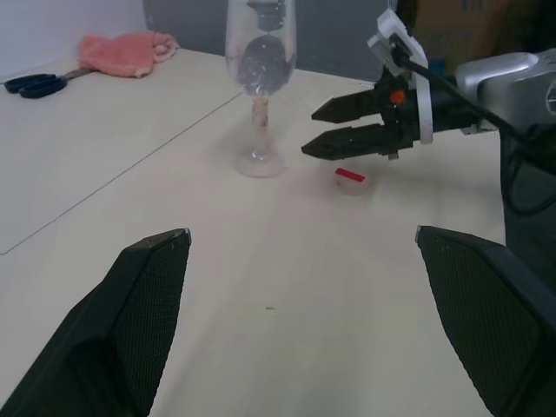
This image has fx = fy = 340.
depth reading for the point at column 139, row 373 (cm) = 6.7
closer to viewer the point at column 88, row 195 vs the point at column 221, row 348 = point at column 221, row 348
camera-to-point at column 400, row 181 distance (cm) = 36.8
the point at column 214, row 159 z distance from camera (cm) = 40.1
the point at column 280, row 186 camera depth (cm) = 35.9
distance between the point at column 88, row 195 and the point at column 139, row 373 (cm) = 32.5
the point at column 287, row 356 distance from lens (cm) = 21.7
